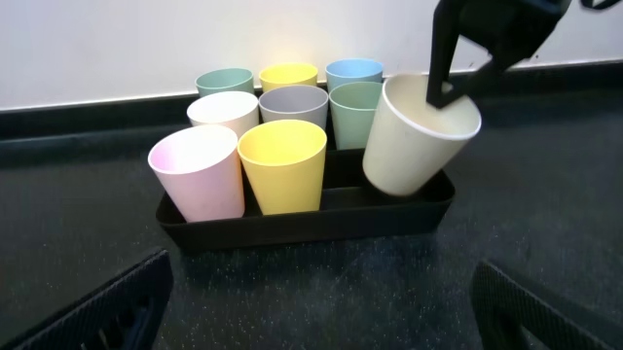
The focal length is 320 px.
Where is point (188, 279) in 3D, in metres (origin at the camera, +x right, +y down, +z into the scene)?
(-0.099, 0.088, 0.267)

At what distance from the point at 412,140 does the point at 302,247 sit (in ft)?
0.443

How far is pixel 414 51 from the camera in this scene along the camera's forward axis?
0.453 metres

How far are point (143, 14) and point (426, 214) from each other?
426 mm

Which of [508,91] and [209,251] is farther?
[508,91]

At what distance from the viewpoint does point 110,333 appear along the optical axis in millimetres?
71

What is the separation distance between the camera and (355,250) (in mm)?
279

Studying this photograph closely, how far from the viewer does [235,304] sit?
244mm

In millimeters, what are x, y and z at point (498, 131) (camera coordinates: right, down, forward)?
(266, -61, 429)

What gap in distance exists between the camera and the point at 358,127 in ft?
1.046

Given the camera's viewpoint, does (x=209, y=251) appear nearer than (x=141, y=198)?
Yes

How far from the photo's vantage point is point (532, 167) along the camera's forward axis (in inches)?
14.19

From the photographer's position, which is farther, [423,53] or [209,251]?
[423,53]

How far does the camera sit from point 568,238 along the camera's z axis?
10.76 inches

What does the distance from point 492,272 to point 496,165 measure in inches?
12.97

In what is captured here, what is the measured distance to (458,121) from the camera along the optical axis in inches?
9.58

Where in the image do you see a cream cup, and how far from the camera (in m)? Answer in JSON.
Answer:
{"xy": [419, 136], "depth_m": 0.219}

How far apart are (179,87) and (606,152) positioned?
1.872ft
